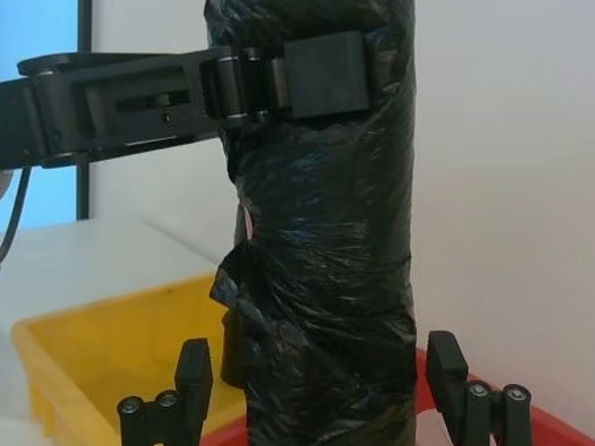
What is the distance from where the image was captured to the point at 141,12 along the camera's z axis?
745mm

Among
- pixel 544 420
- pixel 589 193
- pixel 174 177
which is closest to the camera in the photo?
pixel 544 420

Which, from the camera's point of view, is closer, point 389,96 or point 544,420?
point 389,96

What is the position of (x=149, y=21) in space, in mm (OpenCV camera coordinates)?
(-209, -284, 736)

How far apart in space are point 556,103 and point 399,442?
32.6 centimetres

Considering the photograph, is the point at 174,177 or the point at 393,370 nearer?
the point at 393,370

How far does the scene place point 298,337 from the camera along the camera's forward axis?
0.462ft

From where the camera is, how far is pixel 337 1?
4.74 inches

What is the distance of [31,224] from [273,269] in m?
1.21

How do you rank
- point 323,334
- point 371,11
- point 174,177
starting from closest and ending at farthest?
point 371,11
point 323,334
point 174,177

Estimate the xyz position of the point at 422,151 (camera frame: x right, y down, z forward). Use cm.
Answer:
(11.3, -6.5, 47.1)

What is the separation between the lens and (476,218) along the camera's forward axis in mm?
445

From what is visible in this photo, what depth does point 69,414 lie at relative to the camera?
303mm

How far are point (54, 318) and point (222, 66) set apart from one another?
0.34 meters

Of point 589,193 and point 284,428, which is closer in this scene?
point 284,428

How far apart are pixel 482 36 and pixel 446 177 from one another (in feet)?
0.39

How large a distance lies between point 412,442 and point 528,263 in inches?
11.64

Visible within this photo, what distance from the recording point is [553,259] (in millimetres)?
406

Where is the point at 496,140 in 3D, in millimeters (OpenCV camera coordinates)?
(162, -67, 425)

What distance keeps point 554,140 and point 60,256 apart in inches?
22.65

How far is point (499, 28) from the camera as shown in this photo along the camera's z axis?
41.2cm

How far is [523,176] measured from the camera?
414 mm

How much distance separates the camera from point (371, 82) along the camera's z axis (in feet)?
0.41
